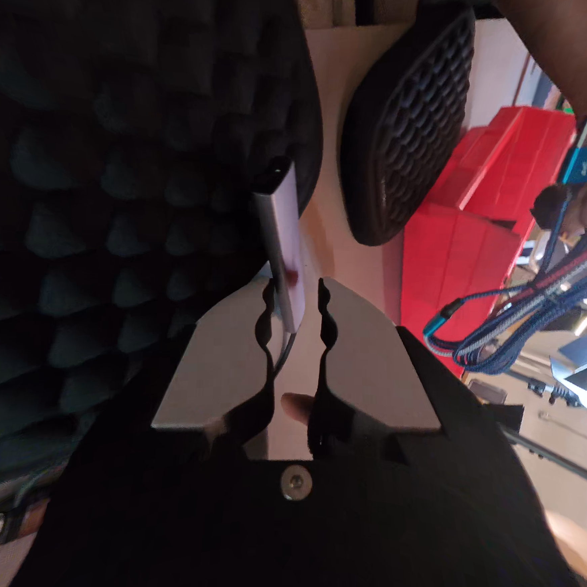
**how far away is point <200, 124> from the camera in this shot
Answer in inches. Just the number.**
3.4

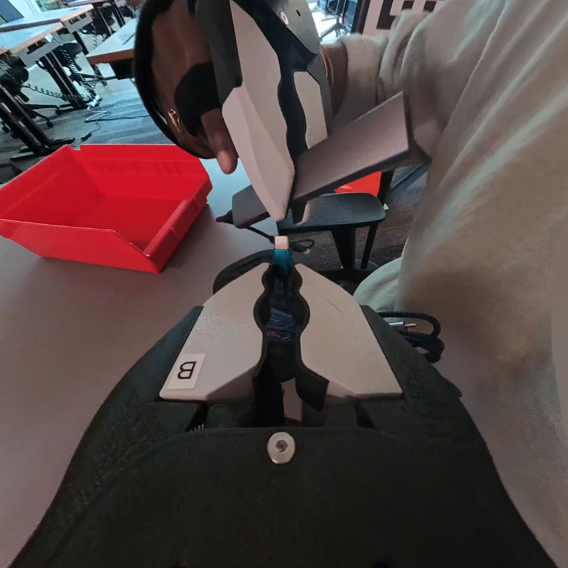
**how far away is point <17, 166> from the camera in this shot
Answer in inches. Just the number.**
93.2

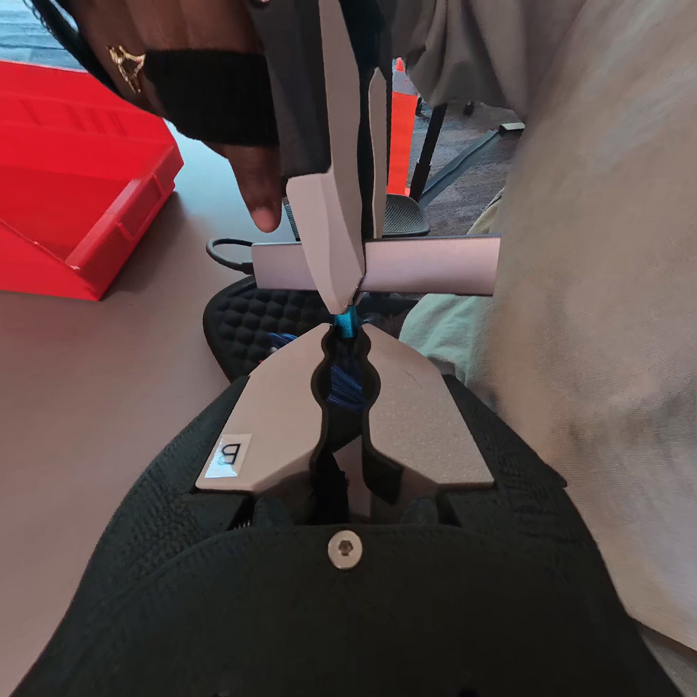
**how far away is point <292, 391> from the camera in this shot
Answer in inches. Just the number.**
3.8

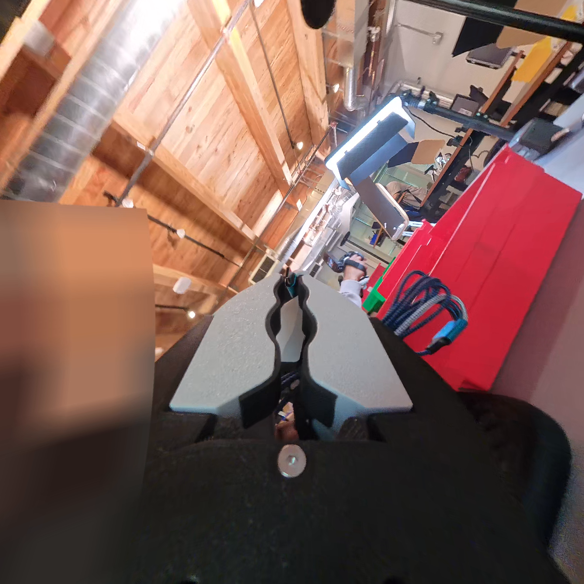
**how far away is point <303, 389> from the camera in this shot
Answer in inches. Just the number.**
3.1

